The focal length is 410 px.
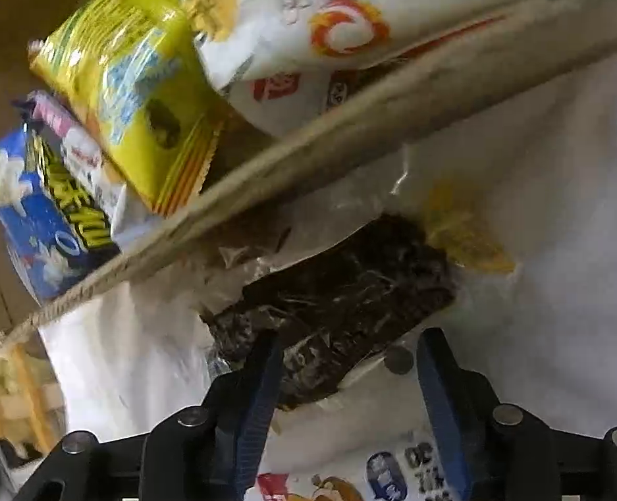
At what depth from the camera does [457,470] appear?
0.066 metres

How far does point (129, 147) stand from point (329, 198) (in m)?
0.064

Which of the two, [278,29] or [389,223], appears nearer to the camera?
[278,29]

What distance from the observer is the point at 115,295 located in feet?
0.755

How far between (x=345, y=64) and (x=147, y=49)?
6.0cm

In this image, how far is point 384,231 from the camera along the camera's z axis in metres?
0.114

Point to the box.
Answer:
(399,109)

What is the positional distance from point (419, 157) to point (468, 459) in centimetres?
8.0

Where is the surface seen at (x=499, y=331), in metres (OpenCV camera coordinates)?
(0.050, 0.022, 0.098)

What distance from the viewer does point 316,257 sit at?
128 mm

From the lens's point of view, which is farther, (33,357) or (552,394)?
(33,357)

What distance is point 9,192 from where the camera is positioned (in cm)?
14.0

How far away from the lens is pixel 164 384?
8.02 inches

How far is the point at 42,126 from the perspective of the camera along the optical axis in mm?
129

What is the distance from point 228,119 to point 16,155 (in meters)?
0.105

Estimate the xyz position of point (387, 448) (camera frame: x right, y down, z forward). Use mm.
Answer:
(23, 60, 110)

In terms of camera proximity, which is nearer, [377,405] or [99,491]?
[99,491]

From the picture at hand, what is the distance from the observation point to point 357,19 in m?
0.065
